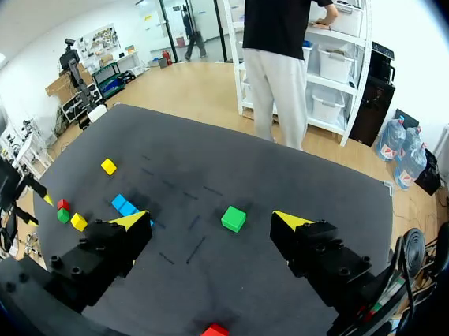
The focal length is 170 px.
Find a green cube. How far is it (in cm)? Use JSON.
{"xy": [233, 219], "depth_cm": 25.3}
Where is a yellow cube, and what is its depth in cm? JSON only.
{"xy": [109, 166], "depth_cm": 39.9}
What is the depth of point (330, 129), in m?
1.206
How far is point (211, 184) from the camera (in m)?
0.344
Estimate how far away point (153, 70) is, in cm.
356.6
